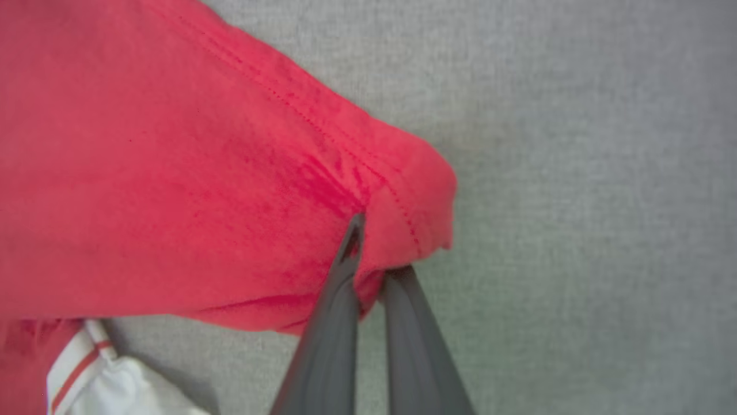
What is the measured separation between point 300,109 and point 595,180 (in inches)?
5.20

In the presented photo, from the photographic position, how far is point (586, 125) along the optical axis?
0.402 feet

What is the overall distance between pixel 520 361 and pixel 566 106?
11.6 cm

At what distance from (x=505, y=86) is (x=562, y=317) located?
107 mm

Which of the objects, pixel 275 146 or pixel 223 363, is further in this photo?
pixel 223 363

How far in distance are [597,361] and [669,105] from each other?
4.79 inches

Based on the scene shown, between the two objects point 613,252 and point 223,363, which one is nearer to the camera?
point 613,252

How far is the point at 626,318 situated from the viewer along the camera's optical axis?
4.73 inches

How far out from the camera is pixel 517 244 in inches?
4.84

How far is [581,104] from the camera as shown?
0.403 ft

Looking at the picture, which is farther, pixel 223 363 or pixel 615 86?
pixel 223 363

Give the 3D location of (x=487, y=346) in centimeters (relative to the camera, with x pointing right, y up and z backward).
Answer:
(5.4, -6.4, -12.4)

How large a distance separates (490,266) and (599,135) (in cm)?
7.6

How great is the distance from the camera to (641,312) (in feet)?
0.39

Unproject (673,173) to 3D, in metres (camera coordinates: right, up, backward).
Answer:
(0.139, 0.014, -0.120)

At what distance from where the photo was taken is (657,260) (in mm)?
119

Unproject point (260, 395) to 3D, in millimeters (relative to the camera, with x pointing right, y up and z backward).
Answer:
(-55, -97, -140)

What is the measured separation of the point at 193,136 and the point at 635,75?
0.21 meters

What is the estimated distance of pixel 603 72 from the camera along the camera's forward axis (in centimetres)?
12.2

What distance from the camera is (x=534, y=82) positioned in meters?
0.12

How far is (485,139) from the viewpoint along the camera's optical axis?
12.4cm
